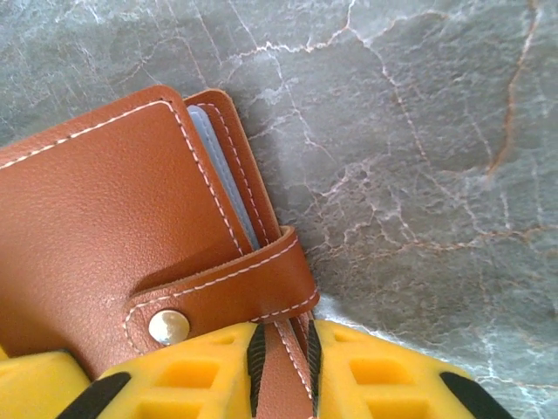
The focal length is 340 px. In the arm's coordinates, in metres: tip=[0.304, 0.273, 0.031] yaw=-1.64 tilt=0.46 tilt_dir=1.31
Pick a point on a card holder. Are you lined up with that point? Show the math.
Card holder: pixel (96, 226)
Going straight down, the gripper lands at: (283, 335)
Gap right in the picture: about -0.039 m
Gap up in the picture: about 0.033 m
Picture right, in the arm's axes = (cos(yaw), sin(yaw)) = (cos(-1.64), sin(-1.64)) = (-0.069, -0.998)
Picture up, in the arm's axes = (-sin(yaw), cos(yaw)) = (0.998, -0.069)
Move = gap right * picture right + gap up * picture up = -0.039 * (-0.069, -0.998) + 0.033 * (0.998, -0.069) = (0.036, 0.037) m
Goal = tip + move = (0.304, 0.273) + (0.036, 0.037) = (0.340, 0.310) m
Distance to move = sqrt(0.036^2 + 0.037^2) = 0.052 m
Lined up (within 0.02 m)? 0.052 >= 0.02, so no
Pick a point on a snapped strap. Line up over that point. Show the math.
Snapped strap: pixel (227, 288)
Going straight down, the gripper lands at: (283, 335)
Gap right in the picture: about -0.009 m
Gap up in the picture: about 0.020 m
Picture right, in the arm's axes = (cos(yaw), sin(yaw)) = (cos(-1.64), sin(-1.64)) = (-0.069, -0.998)
Picture up, in the arm's axes = (-sin(yaw), cos(yaw)) = (0.998, -0.069)
Move = gap right * picture right + gap up * picture up = -0.009 * (-0.069, -0.998) + 0.020 * (0.998, -0.069) = (0.021, 0.008) m
Goal = tip + move = (0.304, 0.273) + (0.021, 0.008) = (0.325, 0.281) m
Distance to move = sqrt(0.021^2 + 0.008^2) = 0.022 m
Lined up before the move (within 0.02 m)? 0.022 >= 0.02, so no
